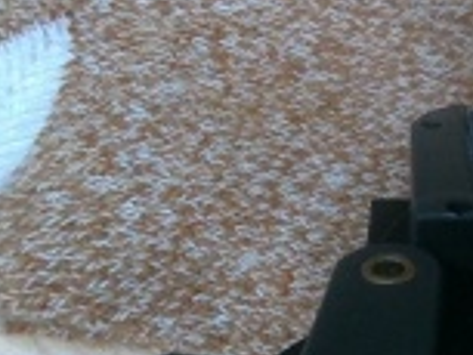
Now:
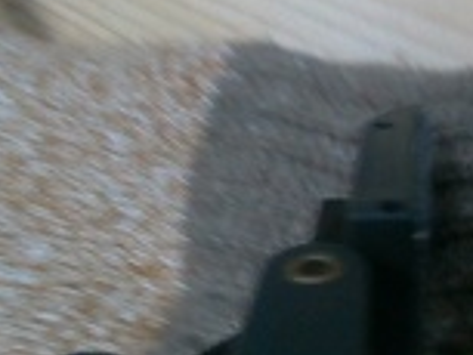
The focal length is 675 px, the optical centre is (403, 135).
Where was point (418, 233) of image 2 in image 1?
on the gripper
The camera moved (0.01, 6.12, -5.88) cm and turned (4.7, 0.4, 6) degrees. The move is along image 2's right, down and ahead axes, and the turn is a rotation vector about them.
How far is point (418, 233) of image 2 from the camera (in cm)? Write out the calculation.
Same point in image 1: it moves with the camera, so can't triangulate
Depth ≈ 7.6 cm
